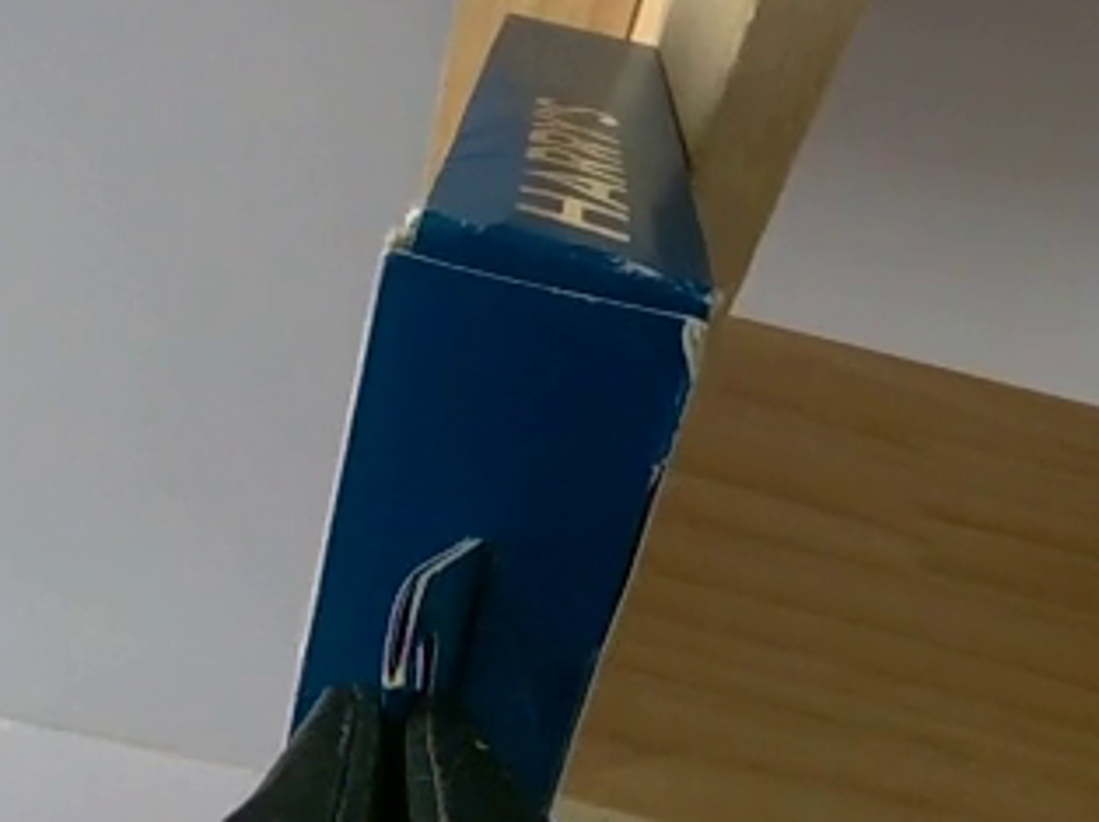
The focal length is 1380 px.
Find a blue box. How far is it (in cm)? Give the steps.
Pixel: (540, 292)
Edges: (366, 348), (671, 450)
Size in the image = sqrt((671 - 366)**2 + (450 - 348)**2) = 322 px
True size ~ 3.3 cm
Distance = focal length * true size / size in the image = 1380 * 3.3 / 322 = 14.1 cm
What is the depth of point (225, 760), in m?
0.903
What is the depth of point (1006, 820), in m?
0.373
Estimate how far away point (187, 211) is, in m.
0.559
